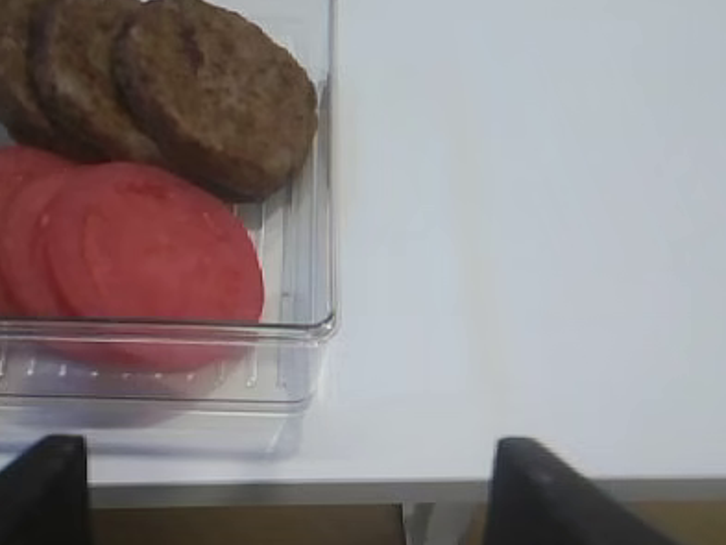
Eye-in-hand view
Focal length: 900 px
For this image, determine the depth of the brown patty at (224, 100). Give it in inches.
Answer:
13.8 inches, roughly.
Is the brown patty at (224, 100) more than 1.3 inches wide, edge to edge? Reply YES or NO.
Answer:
YES
